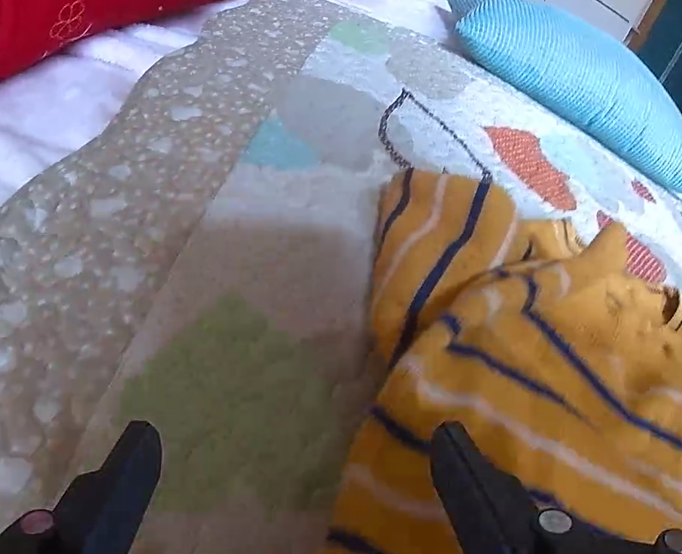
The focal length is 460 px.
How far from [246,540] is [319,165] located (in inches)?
8.25

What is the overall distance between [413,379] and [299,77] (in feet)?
0.887

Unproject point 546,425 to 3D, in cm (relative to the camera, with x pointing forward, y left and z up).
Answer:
(15.5, -7.8, -5.4)

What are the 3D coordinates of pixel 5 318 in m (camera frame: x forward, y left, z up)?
(0.141, 0.126, -0.014)

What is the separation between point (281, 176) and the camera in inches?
9.90

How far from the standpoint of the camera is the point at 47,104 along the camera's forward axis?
23.5cm

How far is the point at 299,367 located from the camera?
0.179 meters

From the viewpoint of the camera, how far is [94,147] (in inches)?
8.43

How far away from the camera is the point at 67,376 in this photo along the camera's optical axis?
0.139 m

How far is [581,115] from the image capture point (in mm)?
513

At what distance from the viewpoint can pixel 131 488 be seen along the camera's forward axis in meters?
0.082

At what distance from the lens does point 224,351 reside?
171mm

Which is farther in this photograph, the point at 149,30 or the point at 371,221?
the point at 149,30

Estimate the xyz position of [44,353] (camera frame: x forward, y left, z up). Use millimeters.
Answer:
(140, 106, -27)

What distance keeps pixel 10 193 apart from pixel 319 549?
0.208 meters

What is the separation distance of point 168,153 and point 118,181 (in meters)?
0.035

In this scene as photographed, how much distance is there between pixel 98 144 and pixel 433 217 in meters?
0.178

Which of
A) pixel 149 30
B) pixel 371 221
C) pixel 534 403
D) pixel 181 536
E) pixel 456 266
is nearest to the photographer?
pixel 181 536

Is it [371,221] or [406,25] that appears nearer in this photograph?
[371,221]

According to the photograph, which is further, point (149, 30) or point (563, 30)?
point (563, 30)

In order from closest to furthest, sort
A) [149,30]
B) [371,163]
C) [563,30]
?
1. [371,163]
2. [149,30]
3. [563,30]

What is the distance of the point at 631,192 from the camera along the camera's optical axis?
454mm

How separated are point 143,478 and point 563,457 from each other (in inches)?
5.56
